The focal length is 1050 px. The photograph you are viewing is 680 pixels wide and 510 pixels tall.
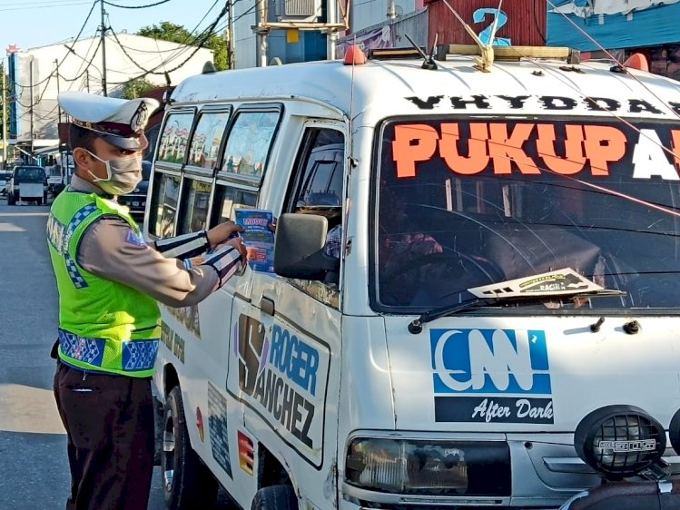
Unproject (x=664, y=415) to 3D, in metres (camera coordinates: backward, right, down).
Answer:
(-3.23, 1.00, 0.49)

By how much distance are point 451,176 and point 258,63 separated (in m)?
13.3

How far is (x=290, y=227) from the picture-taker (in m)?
3.52

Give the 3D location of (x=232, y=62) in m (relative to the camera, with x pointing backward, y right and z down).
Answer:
(-22.16, -2.26, -4.07)

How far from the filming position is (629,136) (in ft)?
12.7

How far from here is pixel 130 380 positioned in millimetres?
3832

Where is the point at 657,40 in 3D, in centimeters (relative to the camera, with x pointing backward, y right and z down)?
(-1056, 320, -216)

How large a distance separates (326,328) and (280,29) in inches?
503

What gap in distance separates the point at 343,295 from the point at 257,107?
159 cm

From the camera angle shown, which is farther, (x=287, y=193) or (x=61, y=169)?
(x=61, y=169)

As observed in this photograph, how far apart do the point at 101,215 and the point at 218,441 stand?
1.44m

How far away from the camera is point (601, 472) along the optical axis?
299 cm

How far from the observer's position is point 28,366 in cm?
955

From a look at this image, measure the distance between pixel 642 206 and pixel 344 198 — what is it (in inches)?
42.3

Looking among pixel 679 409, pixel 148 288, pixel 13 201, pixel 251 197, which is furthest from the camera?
pixel 13 201

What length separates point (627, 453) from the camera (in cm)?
298

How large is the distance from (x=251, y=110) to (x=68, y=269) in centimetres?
141

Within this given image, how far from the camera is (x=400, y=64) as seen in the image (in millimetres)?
4164

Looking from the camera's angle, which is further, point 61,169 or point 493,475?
point 61,169

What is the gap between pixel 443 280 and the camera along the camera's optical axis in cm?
353

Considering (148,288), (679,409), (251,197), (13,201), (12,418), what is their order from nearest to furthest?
(679,409) → (148,288) → (251,197) → (12,418) → (13,201)

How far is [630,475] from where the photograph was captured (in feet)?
9.90

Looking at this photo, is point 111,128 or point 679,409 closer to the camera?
point 679,409
